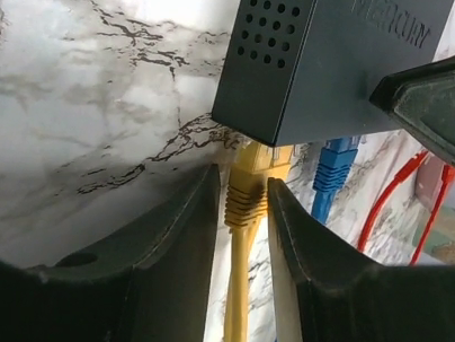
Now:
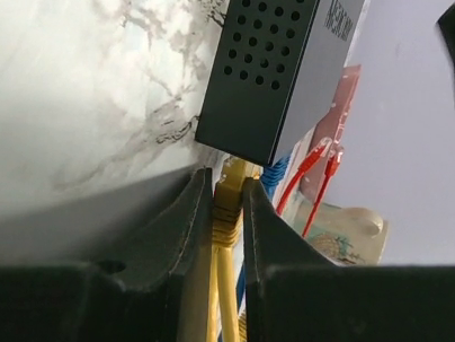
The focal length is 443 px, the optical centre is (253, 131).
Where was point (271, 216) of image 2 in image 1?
on the gripper
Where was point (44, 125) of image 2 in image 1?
out of view
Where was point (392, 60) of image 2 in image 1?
out of view
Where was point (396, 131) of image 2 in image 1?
out of view
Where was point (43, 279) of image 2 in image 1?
on the gripper
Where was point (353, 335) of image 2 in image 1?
on the gripper
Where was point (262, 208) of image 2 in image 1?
on the gripper
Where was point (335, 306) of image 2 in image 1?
on the gripper
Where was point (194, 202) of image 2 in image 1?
on the gripper
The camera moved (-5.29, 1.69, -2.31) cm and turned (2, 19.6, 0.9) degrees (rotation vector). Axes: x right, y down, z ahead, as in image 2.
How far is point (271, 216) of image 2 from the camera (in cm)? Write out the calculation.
In image 1: it moves with the camera, so can't triangulate
Depth by eye ~ 10.5 cm
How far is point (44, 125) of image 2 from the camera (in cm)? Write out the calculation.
In image 1: out of view, so can't triangulate
Depth by eye ~ 6.9 cm
